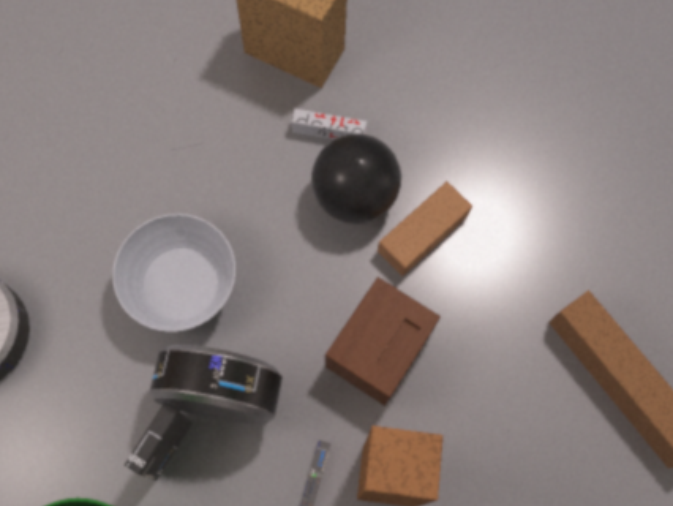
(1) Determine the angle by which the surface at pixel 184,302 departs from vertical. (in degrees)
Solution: approximately 90 deg
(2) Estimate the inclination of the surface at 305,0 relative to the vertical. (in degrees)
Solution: approximately 89 deg
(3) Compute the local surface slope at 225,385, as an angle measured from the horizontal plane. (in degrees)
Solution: approximately 15 deg
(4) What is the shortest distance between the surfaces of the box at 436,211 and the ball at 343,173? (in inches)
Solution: approximately 0.5 in
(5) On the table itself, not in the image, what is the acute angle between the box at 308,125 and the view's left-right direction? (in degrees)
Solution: approximately 11 deg
